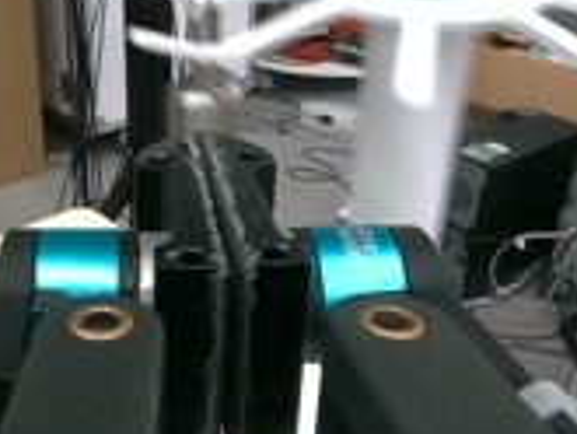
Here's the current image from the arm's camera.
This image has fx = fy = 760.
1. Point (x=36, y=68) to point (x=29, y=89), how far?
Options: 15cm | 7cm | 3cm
7cm
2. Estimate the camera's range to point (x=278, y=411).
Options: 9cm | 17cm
9cm
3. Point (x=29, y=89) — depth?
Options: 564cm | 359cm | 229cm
229cm
